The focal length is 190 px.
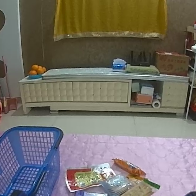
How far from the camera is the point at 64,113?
6.233 feet

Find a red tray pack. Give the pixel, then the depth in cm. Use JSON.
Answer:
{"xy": [82, 178], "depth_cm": 46.2}

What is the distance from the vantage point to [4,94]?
7.197 ft

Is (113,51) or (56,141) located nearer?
(56,141)

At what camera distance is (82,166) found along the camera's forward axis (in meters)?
0.522

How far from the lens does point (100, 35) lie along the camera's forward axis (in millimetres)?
1880

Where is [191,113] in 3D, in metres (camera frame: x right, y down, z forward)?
(0.955, 0.126, 1.739)

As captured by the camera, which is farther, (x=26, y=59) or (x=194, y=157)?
(x=26, y=59)

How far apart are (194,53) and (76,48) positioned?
123.6 centimetres

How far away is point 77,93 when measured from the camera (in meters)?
1.823

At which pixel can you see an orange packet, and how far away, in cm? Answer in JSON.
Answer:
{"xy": [129, 166], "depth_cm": 48.8}

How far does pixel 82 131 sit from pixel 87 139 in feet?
2.962

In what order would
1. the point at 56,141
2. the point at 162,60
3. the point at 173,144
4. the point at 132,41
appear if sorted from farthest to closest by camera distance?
the point at 132,41, the point at 162,60, the point at 173,144, the point at 56,141

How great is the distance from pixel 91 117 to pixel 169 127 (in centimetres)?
74.3

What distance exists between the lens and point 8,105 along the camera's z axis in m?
2.114

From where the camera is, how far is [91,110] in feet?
6.347

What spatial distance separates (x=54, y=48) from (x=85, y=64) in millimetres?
399

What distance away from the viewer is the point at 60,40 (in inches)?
79.15

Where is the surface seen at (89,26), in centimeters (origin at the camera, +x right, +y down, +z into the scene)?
(-9.7, -76.2, 185.5)
